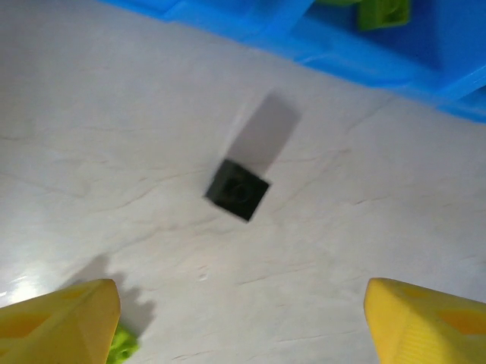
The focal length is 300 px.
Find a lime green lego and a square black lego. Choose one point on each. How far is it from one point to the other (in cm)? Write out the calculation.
Lime green lego: pixel (124, 346), depth ≈ 20.1 cm
Square black lego: pixel (237, 189), depth ≈ 19.7 cm
Gap in the image plane ≈ 13.2 cm
Depth gap = 20.1 - 19.7 = 0.4 cm
Straight-line distance = sqrt(gap in the image plane^2 + depth gap^2) = sqrt(13.2^2 + 0.4^2) = 13.2 cm
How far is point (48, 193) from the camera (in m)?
0.17
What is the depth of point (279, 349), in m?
0.28
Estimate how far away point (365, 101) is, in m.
0.26
